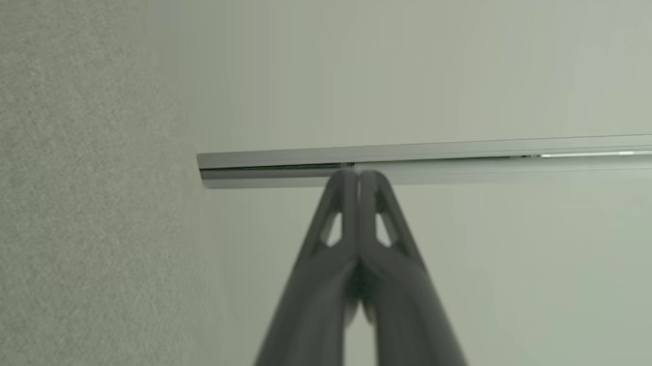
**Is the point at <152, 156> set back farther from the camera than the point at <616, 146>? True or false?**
False.

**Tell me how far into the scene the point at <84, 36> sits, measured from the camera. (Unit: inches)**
~10.6 inches.

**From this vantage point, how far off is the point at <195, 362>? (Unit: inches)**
~15.8 inches.

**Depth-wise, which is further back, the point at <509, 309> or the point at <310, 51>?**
The point at <509, 309>.

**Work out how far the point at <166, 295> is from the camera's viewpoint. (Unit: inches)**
~14.1 inches.

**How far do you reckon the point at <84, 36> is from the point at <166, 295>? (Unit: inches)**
~7.3 inches.

